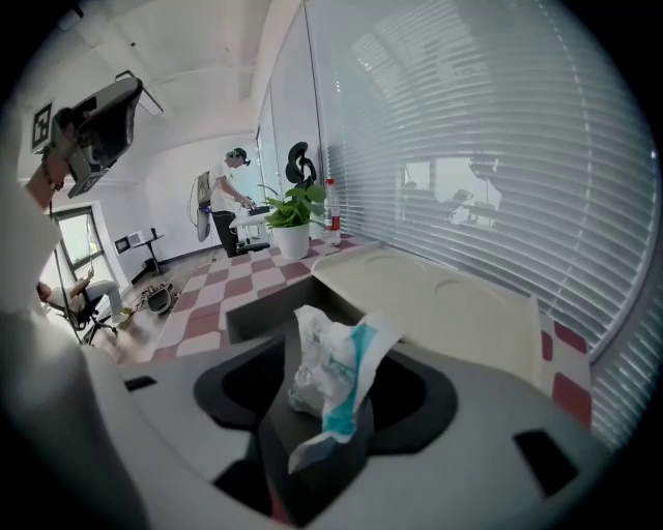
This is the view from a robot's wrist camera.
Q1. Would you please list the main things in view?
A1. There is a gripper, a crumpled wrapper, a potted plant, a bottle with a red label, a cream tray, a dark open box, window blinds and two people.

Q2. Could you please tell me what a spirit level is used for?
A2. A spirit level is used to check whether a surface is perfectly horizontal or vertical.

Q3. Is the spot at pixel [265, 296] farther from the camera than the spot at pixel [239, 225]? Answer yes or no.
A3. no

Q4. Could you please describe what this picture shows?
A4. A gripper holds a crumpled white and teal wrapper above a table with a checkered cover, with a potted plant, a tray and people in a bright room beyond.

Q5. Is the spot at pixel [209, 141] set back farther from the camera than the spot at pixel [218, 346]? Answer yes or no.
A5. yes

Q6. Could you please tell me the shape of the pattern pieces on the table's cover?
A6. Rounded squares

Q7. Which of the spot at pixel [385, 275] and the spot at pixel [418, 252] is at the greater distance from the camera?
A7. spot at pixel [418, 252]

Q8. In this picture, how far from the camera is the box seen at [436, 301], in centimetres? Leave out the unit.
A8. 13.0

